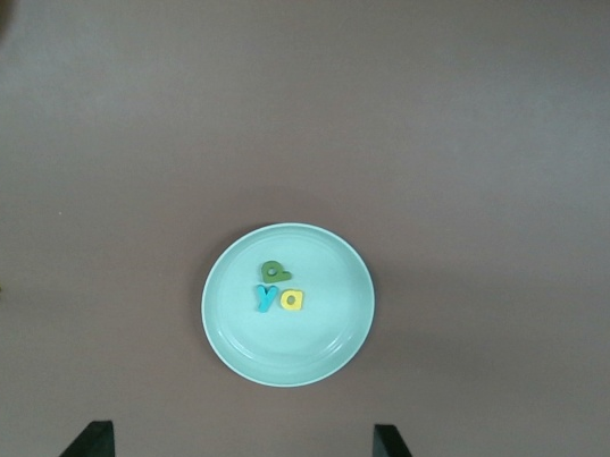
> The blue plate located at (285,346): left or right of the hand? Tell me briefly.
From what I can see, right.
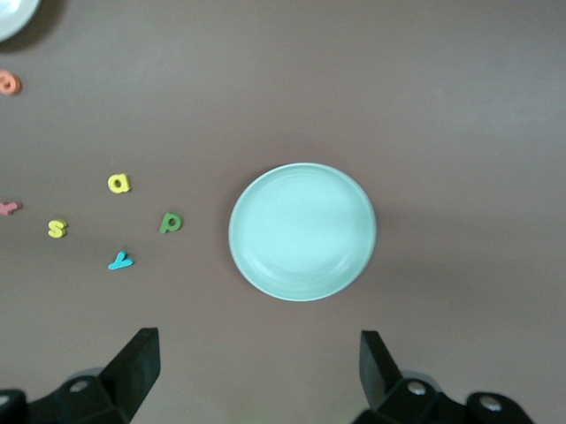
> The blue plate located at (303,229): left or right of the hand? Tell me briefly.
From what I can see, right.
